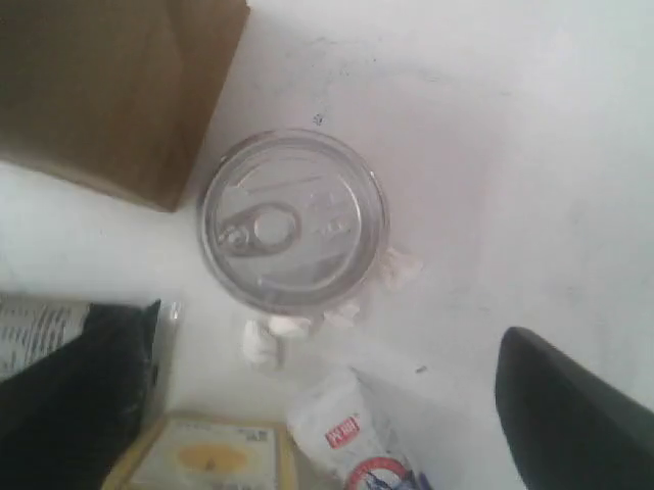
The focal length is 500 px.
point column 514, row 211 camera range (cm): 33
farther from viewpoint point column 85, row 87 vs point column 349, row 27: point column 349, row 27
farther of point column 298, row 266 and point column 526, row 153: point column 526, row 153
